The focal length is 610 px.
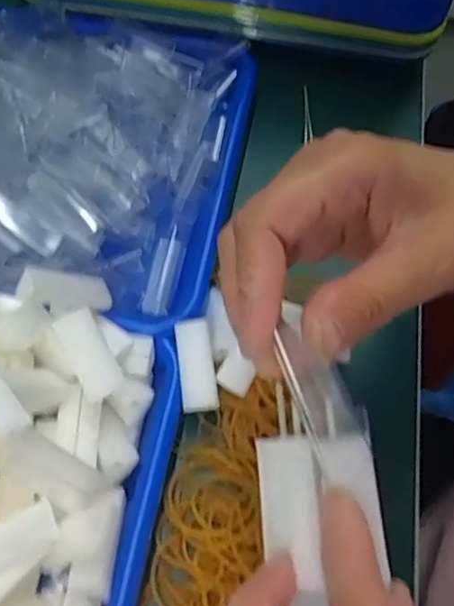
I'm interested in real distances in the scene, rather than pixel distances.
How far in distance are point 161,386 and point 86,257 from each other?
0.296 feet

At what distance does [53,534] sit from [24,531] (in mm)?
12

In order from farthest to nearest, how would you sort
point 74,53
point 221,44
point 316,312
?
point 221,44, point 74,53, point 316,312

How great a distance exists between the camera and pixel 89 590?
0.922 ft

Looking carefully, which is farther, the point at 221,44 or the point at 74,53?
the point at 221,44

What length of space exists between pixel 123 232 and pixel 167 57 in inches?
5.53

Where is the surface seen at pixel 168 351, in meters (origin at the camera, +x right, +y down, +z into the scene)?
(-0.032, 0.025, 0.338)

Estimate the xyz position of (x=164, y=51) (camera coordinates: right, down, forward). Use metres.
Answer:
(-0.046, -0.182, 0.422)

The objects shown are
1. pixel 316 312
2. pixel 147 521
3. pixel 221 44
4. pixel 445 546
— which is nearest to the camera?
pixel 316 312

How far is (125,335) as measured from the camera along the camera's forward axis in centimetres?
32.8

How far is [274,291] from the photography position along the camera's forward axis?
194 millimetres

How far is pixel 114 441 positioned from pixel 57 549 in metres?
0.055

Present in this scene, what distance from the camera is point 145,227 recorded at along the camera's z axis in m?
0.377

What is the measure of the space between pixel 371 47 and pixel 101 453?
1.105ft

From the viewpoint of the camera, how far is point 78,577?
28.0cm

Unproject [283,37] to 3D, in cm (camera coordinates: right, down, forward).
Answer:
(4.2, -20.1, 44.3)

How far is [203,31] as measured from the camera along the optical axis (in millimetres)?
445

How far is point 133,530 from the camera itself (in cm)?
30.3

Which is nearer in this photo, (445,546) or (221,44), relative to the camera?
(445,546)

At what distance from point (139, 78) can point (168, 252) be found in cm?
12.8

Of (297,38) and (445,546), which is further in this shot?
(297,38)

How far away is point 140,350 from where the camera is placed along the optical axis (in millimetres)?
333

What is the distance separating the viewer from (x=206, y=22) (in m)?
0.440
